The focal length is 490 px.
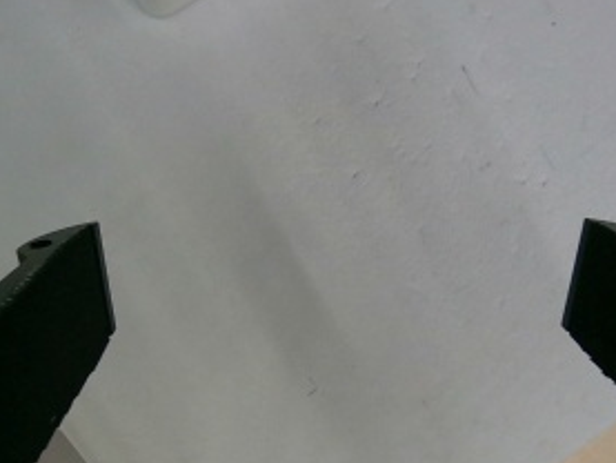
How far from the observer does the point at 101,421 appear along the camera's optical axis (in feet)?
0.663

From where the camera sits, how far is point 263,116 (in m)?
0.208

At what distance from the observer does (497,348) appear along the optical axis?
22.6 centimetres

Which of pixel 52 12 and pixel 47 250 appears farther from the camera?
pixel 52 12

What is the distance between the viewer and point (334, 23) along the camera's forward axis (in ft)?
0.694

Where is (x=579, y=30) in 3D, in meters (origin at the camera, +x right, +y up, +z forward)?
(0.125, 0.093, 0.228)

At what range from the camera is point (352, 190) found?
0.215 m

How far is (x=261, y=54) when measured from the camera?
207 millimetres

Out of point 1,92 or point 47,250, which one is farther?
point 1,92

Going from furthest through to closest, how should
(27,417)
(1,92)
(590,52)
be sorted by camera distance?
(590,52) > (1,92) > (27,417)

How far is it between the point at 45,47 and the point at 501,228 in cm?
21.2

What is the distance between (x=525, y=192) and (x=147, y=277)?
174 millimetres

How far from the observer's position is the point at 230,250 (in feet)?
0.682

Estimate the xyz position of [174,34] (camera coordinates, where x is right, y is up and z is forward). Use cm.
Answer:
(-5.6, 8.3, 20.2)

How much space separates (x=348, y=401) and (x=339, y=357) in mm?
21

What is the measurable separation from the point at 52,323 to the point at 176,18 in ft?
0.538

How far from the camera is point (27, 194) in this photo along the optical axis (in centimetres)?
19.5

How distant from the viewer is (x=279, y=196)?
210mm

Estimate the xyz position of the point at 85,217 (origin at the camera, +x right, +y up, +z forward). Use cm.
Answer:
(-9.3, 0.6, 19.9)

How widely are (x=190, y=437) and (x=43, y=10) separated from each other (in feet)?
0.624

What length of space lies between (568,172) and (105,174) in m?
0.208

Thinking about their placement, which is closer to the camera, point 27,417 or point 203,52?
point 27,417

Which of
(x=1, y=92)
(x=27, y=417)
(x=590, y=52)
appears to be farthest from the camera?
(x=590, y=52)
